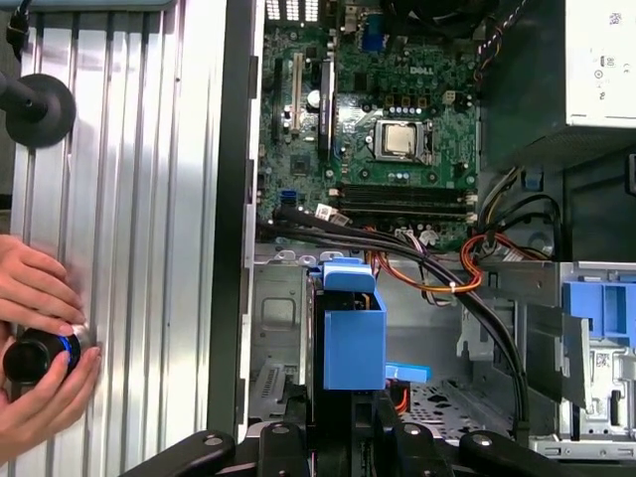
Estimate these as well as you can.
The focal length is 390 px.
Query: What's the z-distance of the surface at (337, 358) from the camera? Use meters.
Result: 0.120 m
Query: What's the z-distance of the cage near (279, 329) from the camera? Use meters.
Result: 0.433 m
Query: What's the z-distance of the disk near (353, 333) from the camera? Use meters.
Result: 0.120 m
